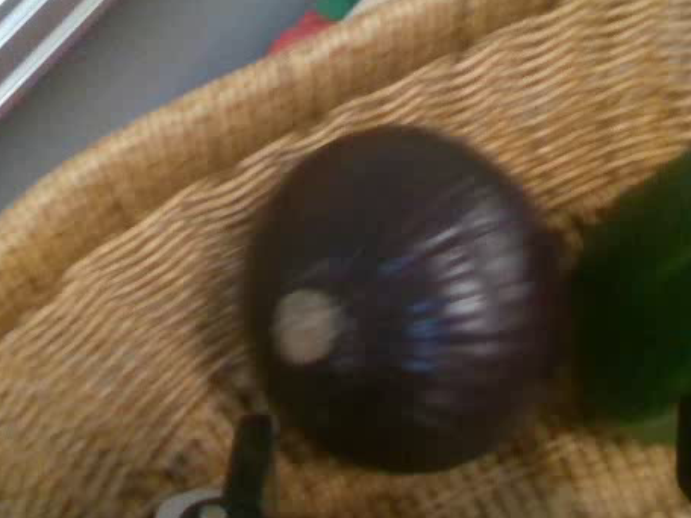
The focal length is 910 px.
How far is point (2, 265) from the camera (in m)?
0.20
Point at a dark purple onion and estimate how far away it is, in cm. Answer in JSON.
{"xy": [403, 291], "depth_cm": 18.2}
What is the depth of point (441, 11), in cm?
21.3
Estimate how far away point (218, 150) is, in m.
0.21
